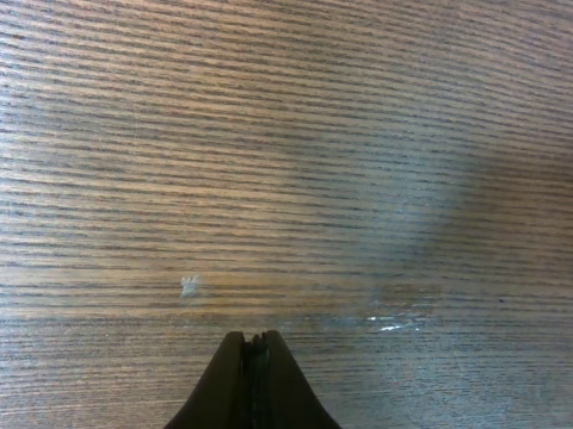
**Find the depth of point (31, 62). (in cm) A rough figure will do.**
around 9 cm

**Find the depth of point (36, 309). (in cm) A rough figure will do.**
around 10 cm

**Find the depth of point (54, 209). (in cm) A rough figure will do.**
around 10 cm

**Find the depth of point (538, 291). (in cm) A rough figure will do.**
around 16 cm

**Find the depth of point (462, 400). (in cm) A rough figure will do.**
around 16 cm

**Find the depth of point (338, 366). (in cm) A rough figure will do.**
around 14 cm

